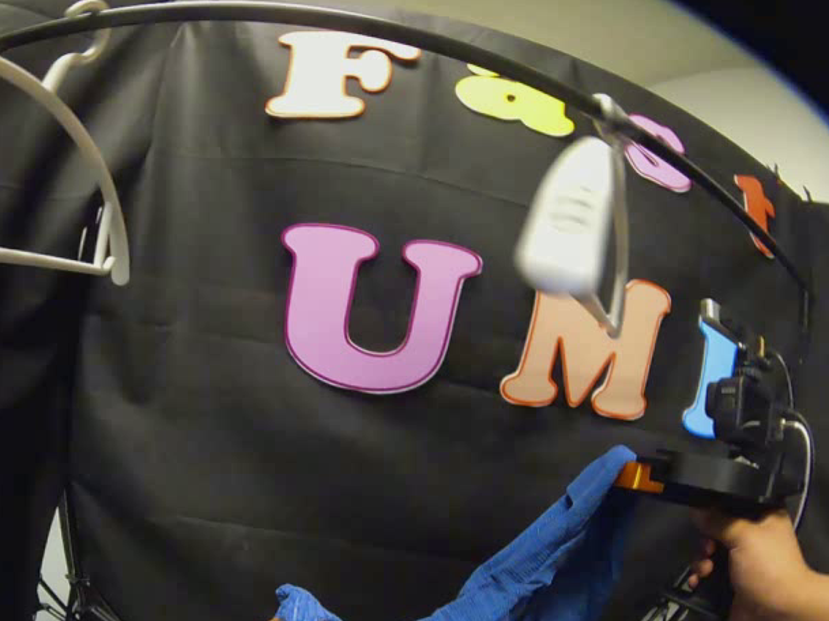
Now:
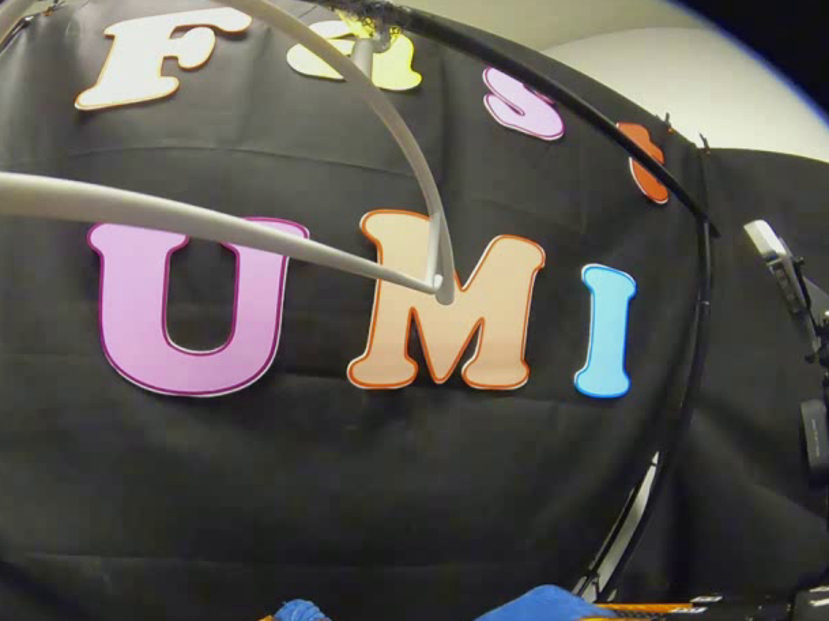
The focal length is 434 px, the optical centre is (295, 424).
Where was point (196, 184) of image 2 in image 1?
[381, 203]
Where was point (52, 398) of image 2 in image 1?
[231, 378]
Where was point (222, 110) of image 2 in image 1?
[405, 137]
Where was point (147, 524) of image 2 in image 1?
[296, 499]
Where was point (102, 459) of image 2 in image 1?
[268, 437]
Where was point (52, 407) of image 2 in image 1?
[229, 387]
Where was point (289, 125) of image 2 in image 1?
[460, 154]
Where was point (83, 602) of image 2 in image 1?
[216, 561]
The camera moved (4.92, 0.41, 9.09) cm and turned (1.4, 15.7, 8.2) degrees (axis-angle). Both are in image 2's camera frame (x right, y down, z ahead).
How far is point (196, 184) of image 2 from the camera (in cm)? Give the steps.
Match in image 1: (381, 203)
Lens distortion: too large to triangulate
Estimated depth ≈ 53.5 cm
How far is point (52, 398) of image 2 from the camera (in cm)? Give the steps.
Match in image 1: (231, 378)
Lens distortion: too large to triangulate
Estimated depth ≈ 55.9 cm
